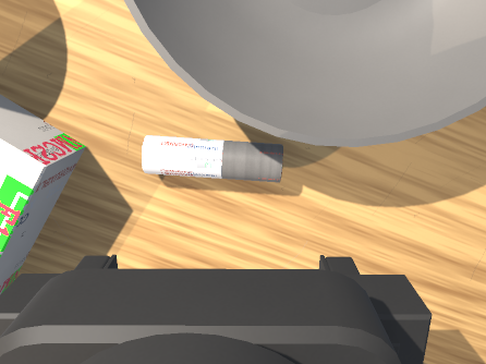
Operator: From the wrist camera's point of view, how high or low is the battery relative to the gripper's aim?
Robot: 2.8 cm up.
Operator: Would moving the gripper 2.3 cm in its pointing direction leave it still before the battery? True or false?
Robot: True.
Operator: Is my end effector aligned on the point at column 262, row 179 inside 1 cm? True or false?
Robot: False.
